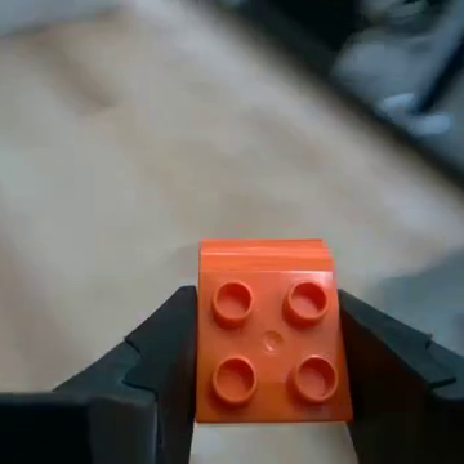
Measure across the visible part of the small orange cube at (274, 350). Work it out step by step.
Actual size ~ 3.9 cm
Opposite edges: (274, 240), (274, 422)
Size in the image = 422 - 240 = 182 px
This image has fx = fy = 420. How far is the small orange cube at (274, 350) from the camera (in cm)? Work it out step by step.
Depth = focal length * actual size / size in the image = 420 * 3.9 / 182 = 9.0 cm
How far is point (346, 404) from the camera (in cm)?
8.2
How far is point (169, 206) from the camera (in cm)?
29.3
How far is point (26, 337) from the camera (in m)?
0.220
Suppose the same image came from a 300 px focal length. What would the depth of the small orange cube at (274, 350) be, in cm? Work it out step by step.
Depth = focal length * actual size / size in the image = 300 * 3.9 / 182 = 6.4 cm
